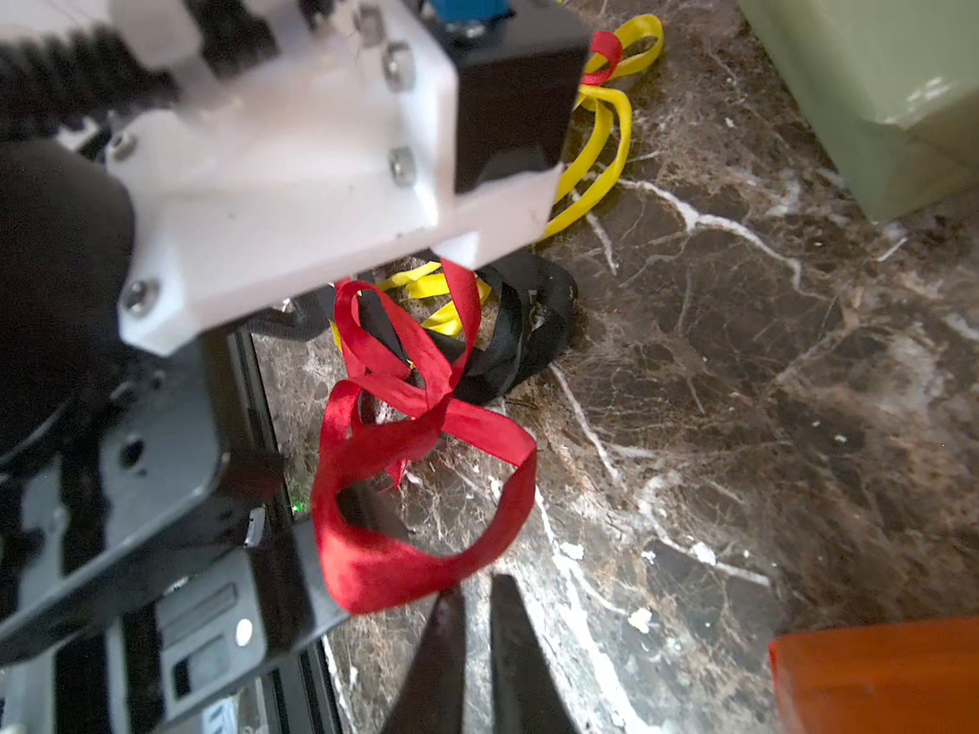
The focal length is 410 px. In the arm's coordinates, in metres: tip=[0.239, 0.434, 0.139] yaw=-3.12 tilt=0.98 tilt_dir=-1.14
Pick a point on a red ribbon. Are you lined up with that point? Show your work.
Red ribbon: pixel (378, 572)
Where the gripper would land if lowered vertically: (477, 598)
Error right in the picture: about -0.003 m
Error up in the picture: about 0.006 m
Picture right, in the arm's axes = (cos(yaw), sin(yaw)) = (cos(-3.12), sin(-3.12)) = (-1.000, -0.022)
Picture up, in the arm's axes = (-sin(yaw), cos(yaw)) = (0.022, -1.000)
Move = error right * picture right + error up * picture up = -0.003 * (-1.000, -0.022) + 0.006 * (0.022, -1.000) = (0.003, -0.006) m
Goal = tip + move = (0.239, 0.434) + (0.003, -0.006) = (0.242, 0.428) m
Distance to move = sqrt(0.003^2 + (-0.006)^2) = 0.007 m
Lined up (within 0.02 m)? 0.007 < 0.02, so yes
